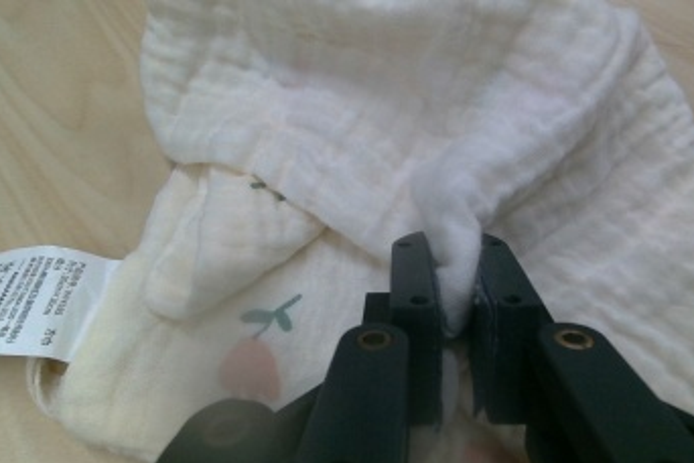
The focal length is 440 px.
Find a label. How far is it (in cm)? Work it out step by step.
Location: (41, 283)
Opposite edges: (41, 357), (49, 247)
Apparent size = √((49 − 41)² + (357 − 247)²) = 110 px
Real size ≈ 3.1 cm
Depth = focal length × real size ÷ apparent size = 440 × 3.1 ÷ 110 = 12.4 cm
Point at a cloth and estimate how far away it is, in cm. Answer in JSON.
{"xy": [364, 122], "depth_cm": 12.9}
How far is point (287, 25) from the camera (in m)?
0.13
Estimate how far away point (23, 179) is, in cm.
14.4
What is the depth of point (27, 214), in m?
0.14
